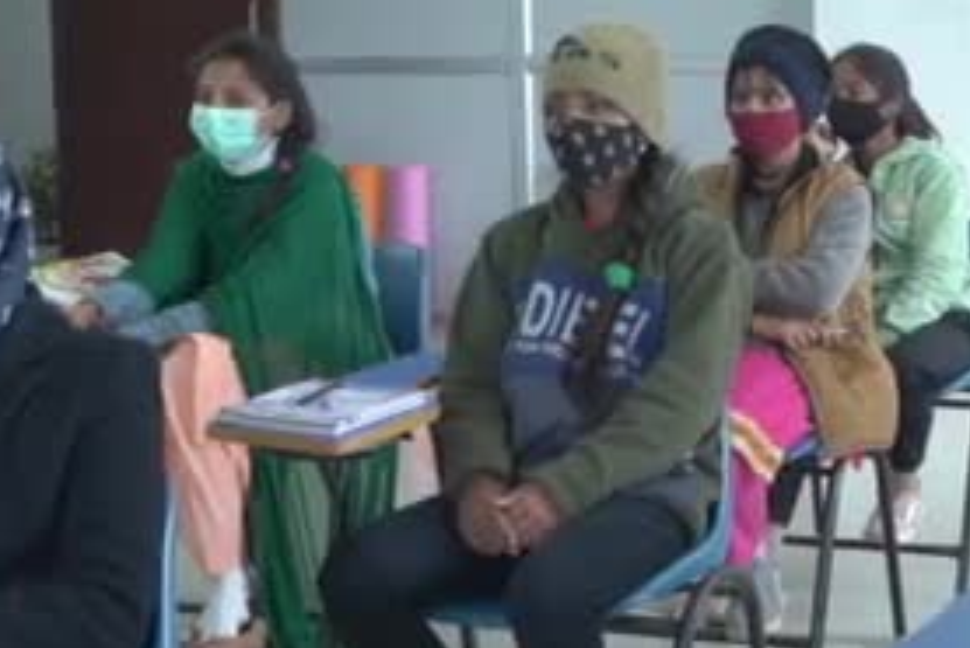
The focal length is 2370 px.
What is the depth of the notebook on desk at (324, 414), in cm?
317.0
